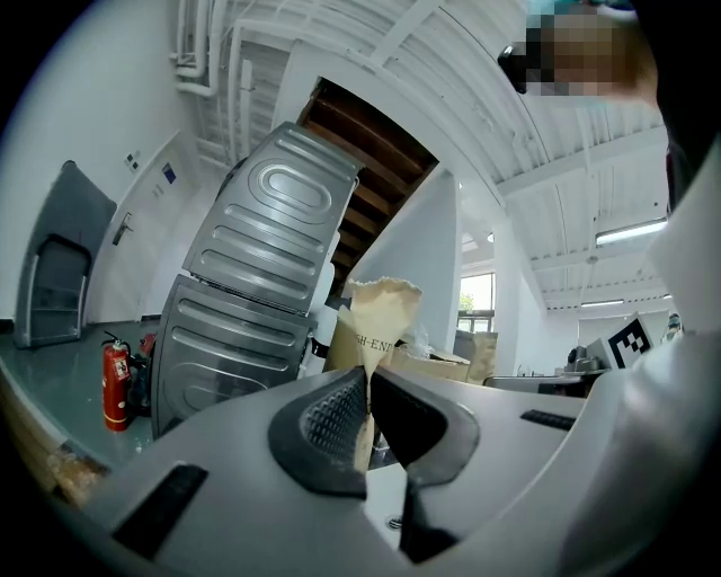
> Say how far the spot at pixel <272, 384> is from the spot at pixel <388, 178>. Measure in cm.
177.9
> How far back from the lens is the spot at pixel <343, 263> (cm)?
217.7
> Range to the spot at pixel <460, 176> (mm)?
1306
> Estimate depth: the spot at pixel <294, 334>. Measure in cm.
57.0
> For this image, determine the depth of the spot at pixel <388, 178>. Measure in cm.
147.3
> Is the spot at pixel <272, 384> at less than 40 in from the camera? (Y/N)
Y
